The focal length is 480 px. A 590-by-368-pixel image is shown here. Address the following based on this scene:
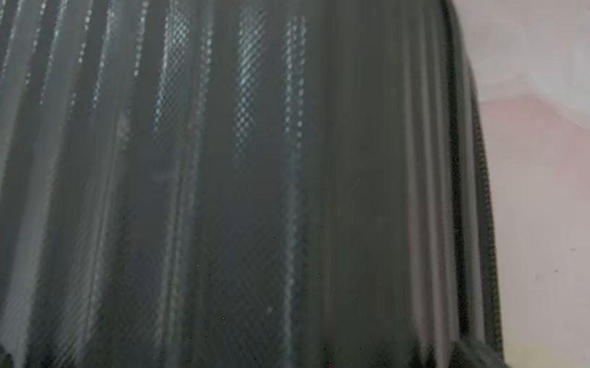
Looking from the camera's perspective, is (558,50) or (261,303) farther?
(558,50)

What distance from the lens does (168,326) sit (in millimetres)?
87

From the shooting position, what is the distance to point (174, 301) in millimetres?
88

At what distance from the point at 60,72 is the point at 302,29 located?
67 millimetres

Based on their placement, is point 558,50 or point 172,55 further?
point 558,50

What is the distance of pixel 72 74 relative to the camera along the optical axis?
11.3 cm

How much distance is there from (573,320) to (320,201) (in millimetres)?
227

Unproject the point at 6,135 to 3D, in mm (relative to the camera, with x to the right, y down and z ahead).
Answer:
(-77, -12, 120)

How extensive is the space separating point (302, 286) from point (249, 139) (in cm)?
2.5

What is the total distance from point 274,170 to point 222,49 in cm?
2.7

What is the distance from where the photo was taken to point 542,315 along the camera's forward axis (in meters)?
0.270

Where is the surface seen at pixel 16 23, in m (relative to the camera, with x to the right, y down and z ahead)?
(-0.083, -0.044, 0.129)

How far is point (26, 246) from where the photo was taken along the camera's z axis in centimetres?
10.7

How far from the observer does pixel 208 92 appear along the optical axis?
0.094m

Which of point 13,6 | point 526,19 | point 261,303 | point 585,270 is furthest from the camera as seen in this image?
point 526,19

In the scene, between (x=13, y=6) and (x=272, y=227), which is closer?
(x=272, y=227)

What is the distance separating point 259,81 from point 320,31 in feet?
0.046

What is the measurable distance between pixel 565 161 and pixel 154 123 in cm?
24.7

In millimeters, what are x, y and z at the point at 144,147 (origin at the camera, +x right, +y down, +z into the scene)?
(-32, -7, 97)

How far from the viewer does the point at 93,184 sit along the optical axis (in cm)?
10.1

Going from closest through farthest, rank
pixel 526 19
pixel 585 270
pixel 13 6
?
pixel 13 6 < pixel 585 270 < pixel 526 19

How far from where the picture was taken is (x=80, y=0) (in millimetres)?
118

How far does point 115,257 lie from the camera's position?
0.309 ft
